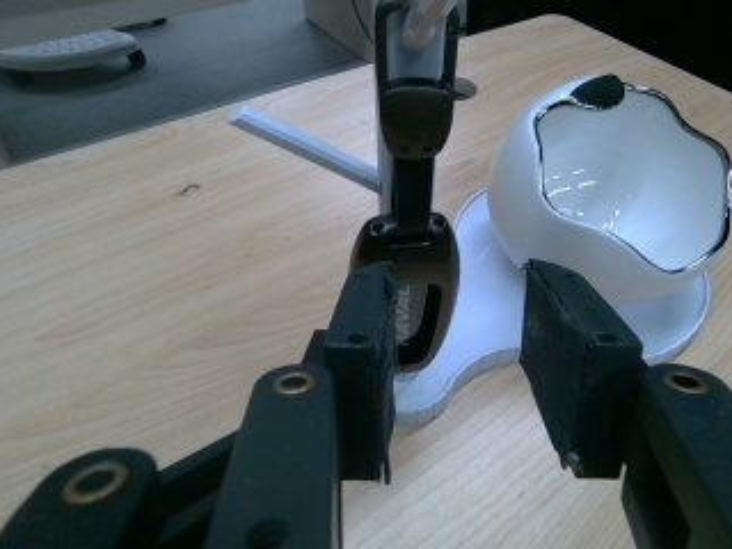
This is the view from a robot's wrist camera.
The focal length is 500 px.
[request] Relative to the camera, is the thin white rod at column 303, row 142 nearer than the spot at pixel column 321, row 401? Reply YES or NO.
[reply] NO
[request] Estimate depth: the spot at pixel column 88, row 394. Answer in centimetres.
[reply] 27.3 cm
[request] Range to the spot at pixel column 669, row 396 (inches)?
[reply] 2.4 in
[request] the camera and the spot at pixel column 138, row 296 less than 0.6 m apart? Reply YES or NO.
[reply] YES
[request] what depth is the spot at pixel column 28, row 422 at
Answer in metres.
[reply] 0.264 m
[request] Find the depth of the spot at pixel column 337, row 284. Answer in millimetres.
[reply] 322 mm
